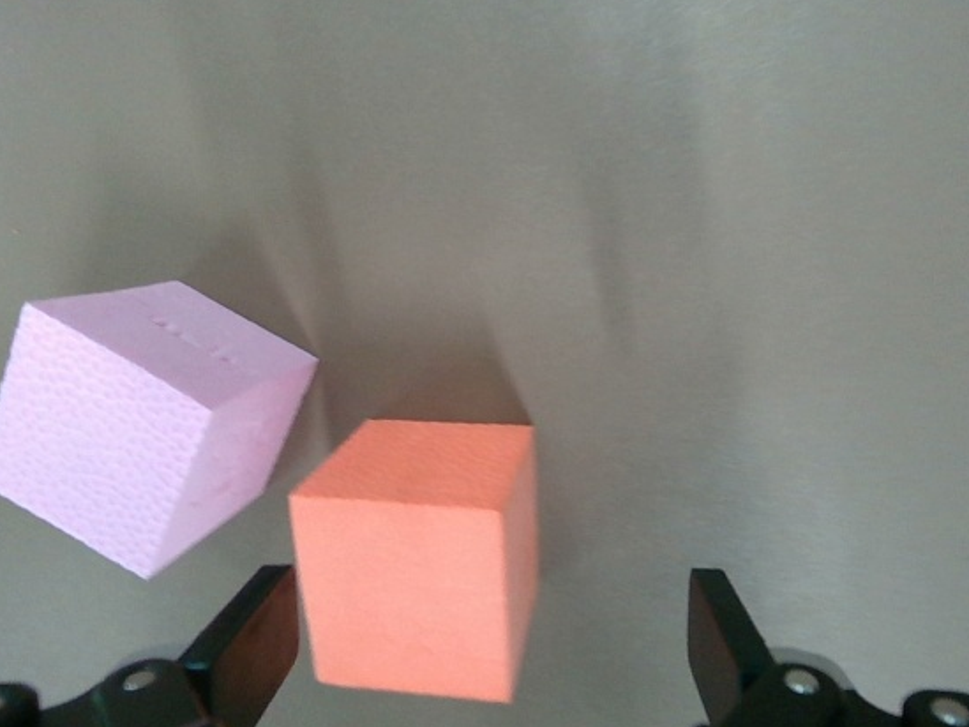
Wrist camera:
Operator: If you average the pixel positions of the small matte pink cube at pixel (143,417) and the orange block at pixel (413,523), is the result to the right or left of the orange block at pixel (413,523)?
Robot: Left.
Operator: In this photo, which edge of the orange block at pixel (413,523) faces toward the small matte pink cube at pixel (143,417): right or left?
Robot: Left.
